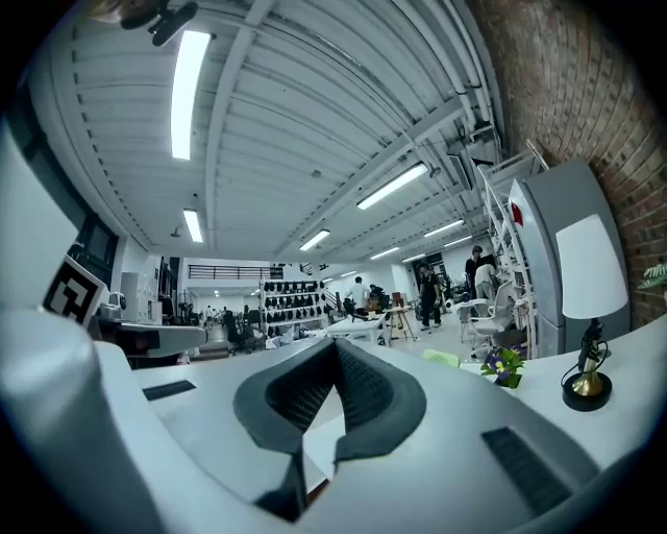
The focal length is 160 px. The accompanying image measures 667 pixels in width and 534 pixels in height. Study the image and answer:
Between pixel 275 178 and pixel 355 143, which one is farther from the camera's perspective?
pixel 275 178

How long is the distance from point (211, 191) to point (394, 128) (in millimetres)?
2526

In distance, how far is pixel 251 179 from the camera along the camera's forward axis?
2.010 m

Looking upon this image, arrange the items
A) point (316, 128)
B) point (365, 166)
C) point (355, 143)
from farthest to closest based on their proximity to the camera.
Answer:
point (365, 166) > point (355, 143) > point (316, 128)

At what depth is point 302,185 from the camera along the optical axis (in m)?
2.350

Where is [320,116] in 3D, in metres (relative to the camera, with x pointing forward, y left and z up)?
(1.312, 0.166, 1.560)

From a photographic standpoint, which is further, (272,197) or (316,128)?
(272,197)

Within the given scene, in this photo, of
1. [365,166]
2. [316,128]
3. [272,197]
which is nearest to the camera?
[316,128]

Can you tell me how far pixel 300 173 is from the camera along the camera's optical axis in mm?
2101

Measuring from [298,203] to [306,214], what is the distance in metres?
0.401

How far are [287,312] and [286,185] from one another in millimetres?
3324

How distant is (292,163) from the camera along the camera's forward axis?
6.210 ft

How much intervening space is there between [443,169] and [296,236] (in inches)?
133.24

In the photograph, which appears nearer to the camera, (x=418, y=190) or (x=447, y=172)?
(x=447, y=172)

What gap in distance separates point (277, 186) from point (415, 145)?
2.017 meters

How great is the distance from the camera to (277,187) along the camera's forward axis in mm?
2279

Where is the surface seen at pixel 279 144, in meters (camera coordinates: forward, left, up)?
(1.568, 0.670, 1.423)

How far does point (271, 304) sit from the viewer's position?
4.081 meters

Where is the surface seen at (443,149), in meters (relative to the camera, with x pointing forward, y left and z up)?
(1.787, -1.593, 1.702)

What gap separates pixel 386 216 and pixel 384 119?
95.35 inches

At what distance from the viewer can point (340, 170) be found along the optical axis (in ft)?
7.070

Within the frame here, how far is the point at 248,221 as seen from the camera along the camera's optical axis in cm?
303.5

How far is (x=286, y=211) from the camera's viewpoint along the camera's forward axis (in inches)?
116.63
